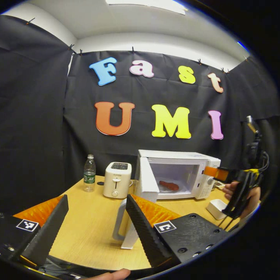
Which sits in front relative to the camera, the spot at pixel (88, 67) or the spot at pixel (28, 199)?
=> the spot at pixel (28, 199)
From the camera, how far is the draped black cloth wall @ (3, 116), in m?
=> 0.351 meters
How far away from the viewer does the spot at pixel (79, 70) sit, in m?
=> 0.875 meters
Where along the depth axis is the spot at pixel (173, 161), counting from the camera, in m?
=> 0.514 meters
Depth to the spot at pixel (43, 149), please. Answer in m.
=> 0.646 meters
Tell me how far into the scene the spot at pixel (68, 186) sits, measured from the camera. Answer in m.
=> 0.848 meters
